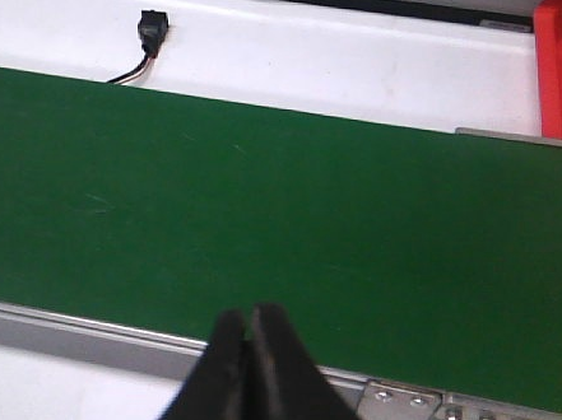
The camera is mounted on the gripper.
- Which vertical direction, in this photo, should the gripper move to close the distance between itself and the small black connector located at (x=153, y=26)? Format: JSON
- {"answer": "up"}
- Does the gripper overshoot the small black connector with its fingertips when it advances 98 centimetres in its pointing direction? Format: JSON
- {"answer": true}
